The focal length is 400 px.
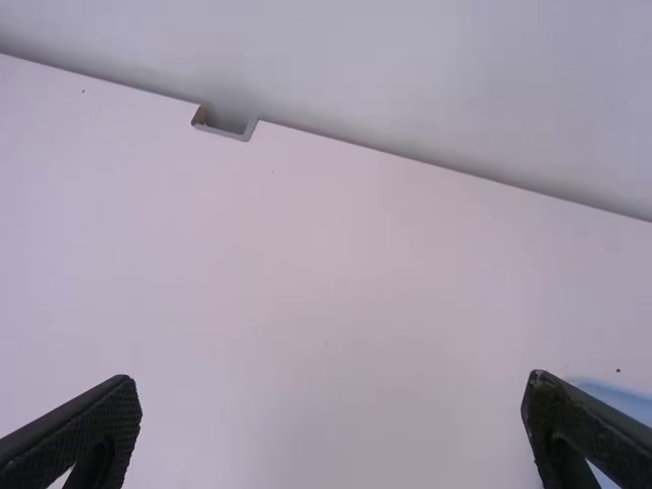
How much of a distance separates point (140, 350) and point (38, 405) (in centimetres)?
7.9

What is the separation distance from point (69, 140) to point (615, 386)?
1.807 ft

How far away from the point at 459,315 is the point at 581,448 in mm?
285

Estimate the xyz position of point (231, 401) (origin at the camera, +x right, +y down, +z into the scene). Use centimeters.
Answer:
(-7.4, 11.8, 30.8)

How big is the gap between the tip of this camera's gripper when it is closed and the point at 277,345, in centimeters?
24.1

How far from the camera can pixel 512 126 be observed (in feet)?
1.229

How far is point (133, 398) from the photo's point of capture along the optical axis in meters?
0.093

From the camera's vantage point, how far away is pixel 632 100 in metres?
0.320

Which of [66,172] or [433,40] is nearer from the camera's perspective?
[433,40]

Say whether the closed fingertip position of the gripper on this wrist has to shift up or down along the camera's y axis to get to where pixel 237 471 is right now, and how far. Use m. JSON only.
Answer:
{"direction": "down", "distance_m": 0.127}

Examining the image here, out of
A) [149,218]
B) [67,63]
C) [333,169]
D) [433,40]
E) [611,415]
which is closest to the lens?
[611,415]

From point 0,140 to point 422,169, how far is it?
42.2cm

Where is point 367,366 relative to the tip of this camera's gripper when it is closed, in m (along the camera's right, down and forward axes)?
(0.032, 0.061, 0.231)

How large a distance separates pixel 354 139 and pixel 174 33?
0.679 feet

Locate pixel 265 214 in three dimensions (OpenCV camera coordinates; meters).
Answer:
(-0.058, -0.033, 0.378)

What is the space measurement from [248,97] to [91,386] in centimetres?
31.4

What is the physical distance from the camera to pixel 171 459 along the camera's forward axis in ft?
0.947

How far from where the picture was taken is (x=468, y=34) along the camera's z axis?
31.0 cm

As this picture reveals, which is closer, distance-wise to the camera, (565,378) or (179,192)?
(565,378)

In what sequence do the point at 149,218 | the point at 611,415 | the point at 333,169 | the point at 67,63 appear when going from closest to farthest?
the point at 611,415
the point at 149,218
the point at 333,169
the point at 67,63

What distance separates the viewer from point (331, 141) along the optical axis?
419mm

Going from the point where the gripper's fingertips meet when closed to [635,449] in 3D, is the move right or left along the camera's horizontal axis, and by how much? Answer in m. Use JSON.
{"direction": "right", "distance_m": 0.047}

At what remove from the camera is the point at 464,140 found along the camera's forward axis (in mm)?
405

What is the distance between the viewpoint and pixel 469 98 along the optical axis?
36.1 centimetres

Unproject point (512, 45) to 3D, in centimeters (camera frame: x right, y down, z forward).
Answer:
(14.5, -15.9, 30.8)

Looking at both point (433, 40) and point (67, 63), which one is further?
point (67, 63)

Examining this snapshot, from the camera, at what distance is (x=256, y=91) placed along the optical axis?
422 mm
